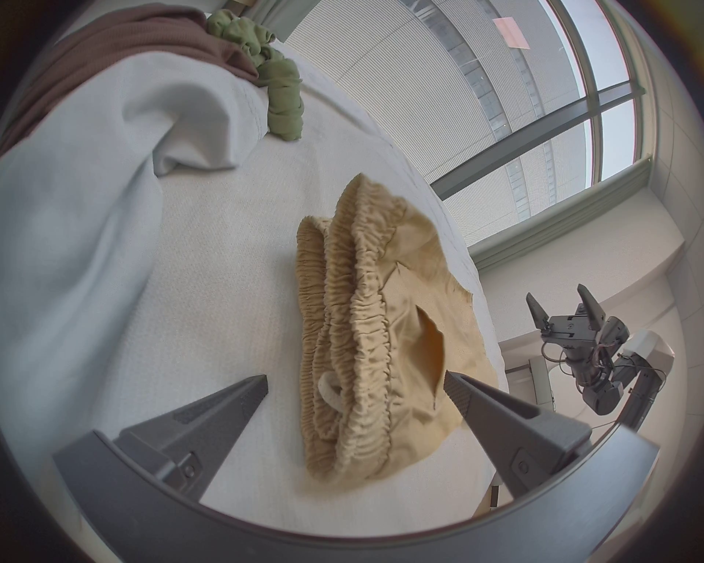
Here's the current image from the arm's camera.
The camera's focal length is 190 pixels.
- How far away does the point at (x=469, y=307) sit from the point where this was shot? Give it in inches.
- 16.0 inches
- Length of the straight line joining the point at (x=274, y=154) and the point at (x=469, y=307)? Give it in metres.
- 0.472 metres
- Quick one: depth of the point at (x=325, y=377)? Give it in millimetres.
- 84 millimetres
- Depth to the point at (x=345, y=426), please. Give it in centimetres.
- 6.6 centimetres
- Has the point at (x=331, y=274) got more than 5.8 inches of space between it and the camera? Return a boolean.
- false
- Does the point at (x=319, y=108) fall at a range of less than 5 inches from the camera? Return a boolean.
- false
